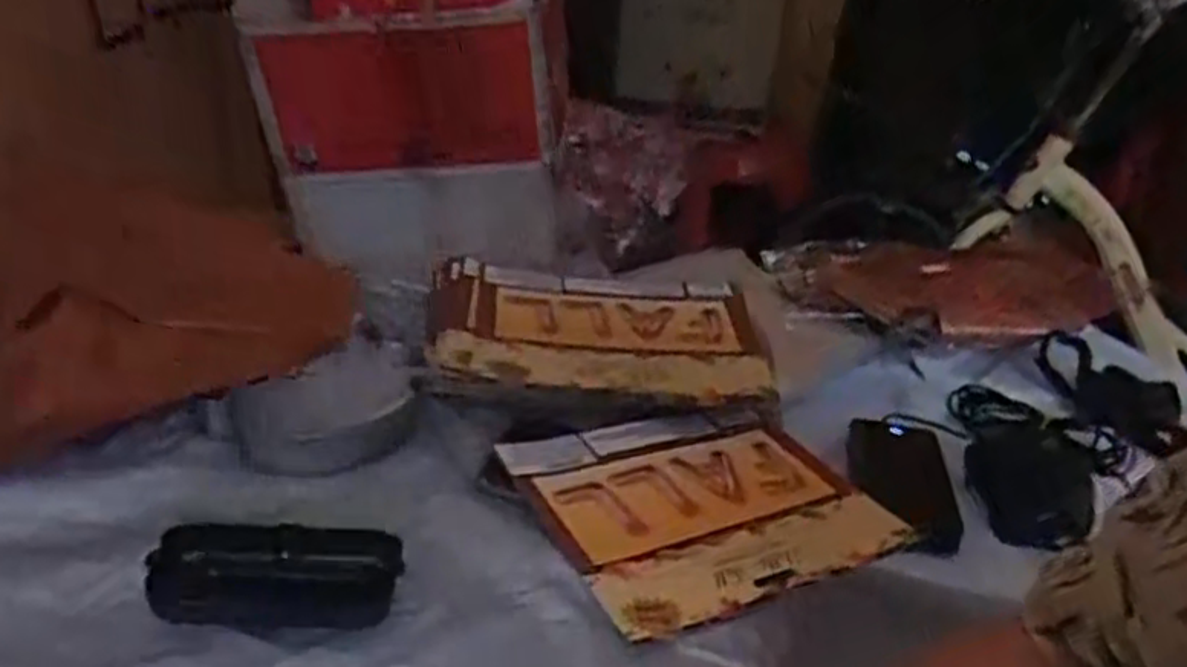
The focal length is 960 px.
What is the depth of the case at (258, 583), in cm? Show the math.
Endpoints: (146, 575), (400, 575)
Actual span ~ 11.9 cm
Apparent span = 400 - 146 = 254 px
Distance from the camera = focal length * actual span / apparent span = 960 * 11.9 / 254 = 45.0 cm
